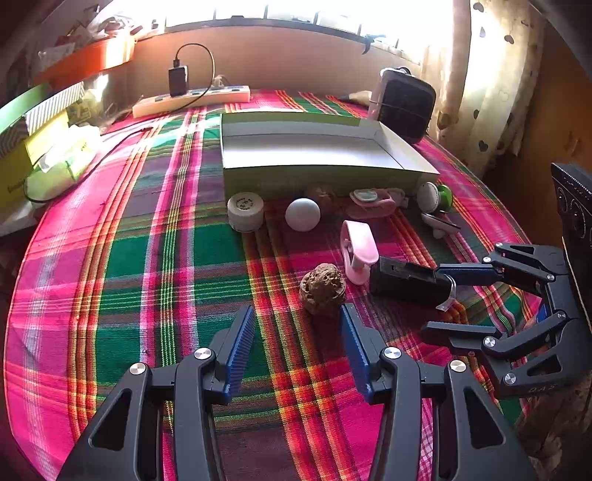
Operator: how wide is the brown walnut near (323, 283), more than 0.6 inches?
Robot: yes
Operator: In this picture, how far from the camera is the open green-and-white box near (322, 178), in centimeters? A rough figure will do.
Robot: Estimated at 19 centimeters.
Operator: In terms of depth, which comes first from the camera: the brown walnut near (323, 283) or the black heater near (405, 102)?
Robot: The brown walnut is nearer the lens.
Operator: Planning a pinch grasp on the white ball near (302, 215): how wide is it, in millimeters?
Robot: I'd put it at 26 millimeters.
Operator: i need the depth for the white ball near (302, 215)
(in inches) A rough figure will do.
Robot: Roughly 6 inches from the viewpoint.
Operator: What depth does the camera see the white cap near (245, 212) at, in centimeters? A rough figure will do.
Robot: Looks like 16 centimeters.
